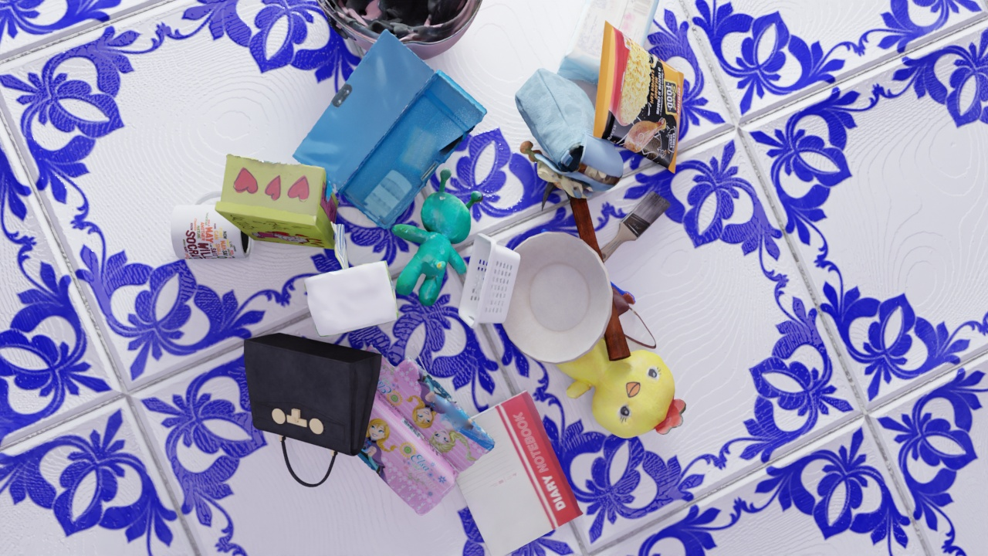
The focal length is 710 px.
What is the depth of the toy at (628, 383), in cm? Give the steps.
Endpoints: (556, 365), (681, 423)
Actual size: about 20.2 cm
Apparent size = sqrt((681 - 556)^2 + (423 - 365)^2) = 138 px
Depth = focal length * actual size / apparent size = 710 * 20.2 / 138 = 103.9 cm
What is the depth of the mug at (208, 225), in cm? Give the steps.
Endpoints: (171, 240), (251, 240)
Actual size: about 11.3 cm
Apparent size = 251 - 171 = 80 px
Depth = focal length * actual size / apparent size = 710 * 11.3 / 80 = 100.3 cm
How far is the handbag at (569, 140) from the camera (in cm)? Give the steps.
Endpoints: (536, 71), (603, 191)
Actual size: about 19.9 cm
Apparent size = sqrt((603 - 536)^2 + (191 - 71)^2) = 137 px
Depth = focal length * actual size / apparent size = 710 * 19.9 / 137 = 103.1 cm
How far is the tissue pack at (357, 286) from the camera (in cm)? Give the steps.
Endpoints: (341, 224), (341, 334)
Actual size: about 14.7 cm
Apparent size = 334 - 224 = 110 px
Depth = focal length * actual size / apparent size = 710 * 14.7 / 110 = 94.9 cm
